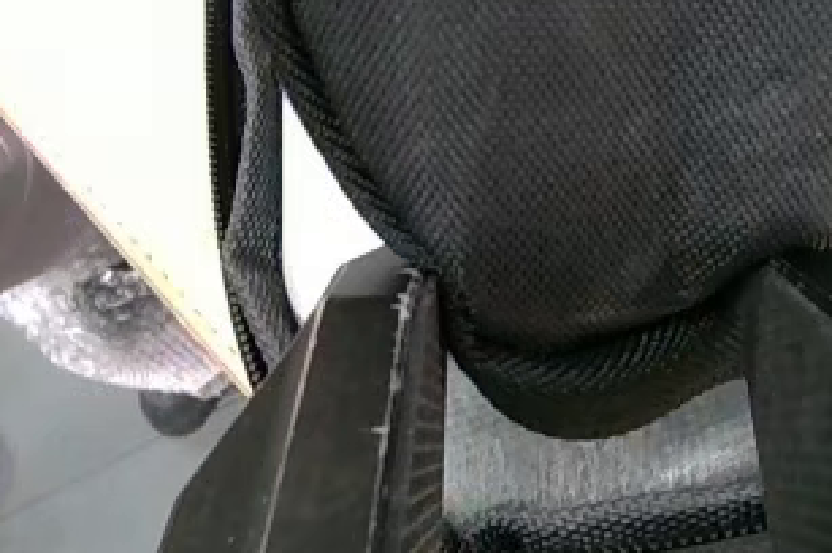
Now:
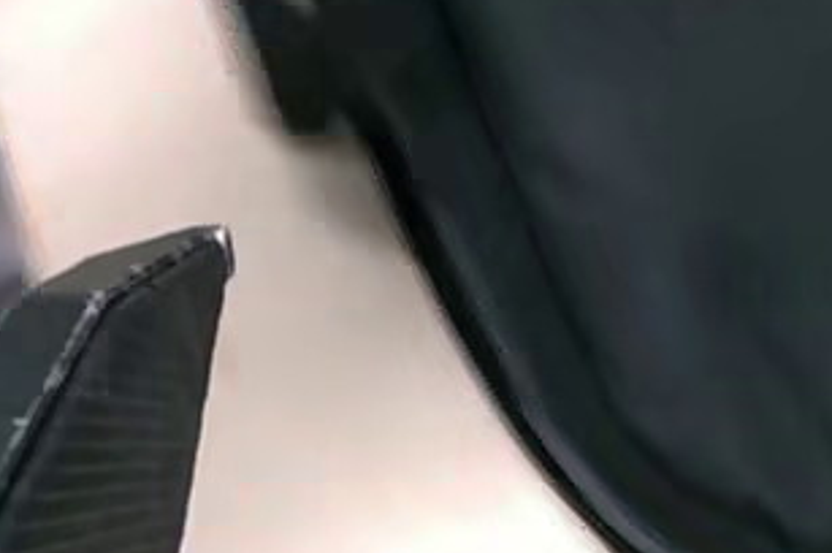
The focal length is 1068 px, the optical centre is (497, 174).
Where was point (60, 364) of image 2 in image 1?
on the gripper
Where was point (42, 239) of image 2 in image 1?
out of view
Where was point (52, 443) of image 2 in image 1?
on the gripper
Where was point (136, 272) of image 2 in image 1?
on the gripper
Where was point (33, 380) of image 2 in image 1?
on the gripper
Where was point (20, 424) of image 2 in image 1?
on the gripper
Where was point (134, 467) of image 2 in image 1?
on the gripper
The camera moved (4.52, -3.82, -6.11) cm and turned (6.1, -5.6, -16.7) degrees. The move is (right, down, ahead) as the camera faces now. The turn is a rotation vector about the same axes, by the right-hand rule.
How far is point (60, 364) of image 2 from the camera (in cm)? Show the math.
In image 1: it moves with the camera, so can't triangulate
Depth: about 6.8 cm
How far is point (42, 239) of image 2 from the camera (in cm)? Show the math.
In image 1: out of view, so can't triangulate
Depth: about 24.3 cm
